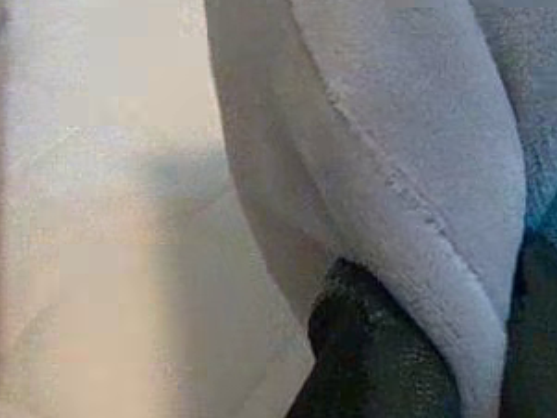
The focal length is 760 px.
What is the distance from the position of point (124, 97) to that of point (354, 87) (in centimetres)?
40.6

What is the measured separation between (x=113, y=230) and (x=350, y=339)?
319 mm

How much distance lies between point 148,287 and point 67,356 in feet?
0.16

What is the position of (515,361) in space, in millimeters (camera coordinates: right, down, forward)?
(21, 14, 66)

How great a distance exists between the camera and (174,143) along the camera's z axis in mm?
437

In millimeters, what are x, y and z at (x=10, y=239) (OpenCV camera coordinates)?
(-121, 14, 366)

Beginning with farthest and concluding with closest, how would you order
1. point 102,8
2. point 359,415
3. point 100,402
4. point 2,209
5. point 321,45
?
1. point 102,8
2. point 2,209
3. point 100,402
4. point 321,45
5. point 359,415

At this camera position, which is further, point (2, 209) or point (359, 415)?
point (2, 209)

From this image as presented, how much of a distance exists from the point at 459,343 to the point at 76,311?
0.944 ft

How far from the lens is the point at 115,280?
35.1 cm

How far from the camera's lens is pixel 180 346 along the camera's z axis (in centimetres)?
32.3

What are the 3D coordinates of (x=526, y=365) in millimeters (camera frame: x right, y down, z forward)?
(22, 14, 64)

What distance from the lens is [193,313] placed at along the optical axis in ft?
1.11

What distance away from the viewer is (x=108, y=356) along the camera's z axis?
317 millimetres

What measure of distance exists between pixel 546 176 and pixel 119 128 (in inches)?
14.87

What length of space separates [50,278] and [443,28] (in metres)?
0.29

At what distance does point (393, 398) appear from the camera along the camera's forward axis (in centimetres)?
6.3

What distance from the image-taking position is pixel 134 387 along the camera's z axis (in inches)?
12.06

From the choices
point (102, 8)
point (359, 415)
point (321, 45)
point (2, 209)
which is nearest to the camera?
point (359, 415)

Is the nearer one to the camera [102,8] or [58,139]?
[58,139]

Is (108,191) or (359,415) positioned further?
(108,191)

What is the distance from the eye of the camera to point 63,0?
570 mm

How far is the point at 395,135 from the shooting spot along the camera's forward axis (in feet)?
0.25
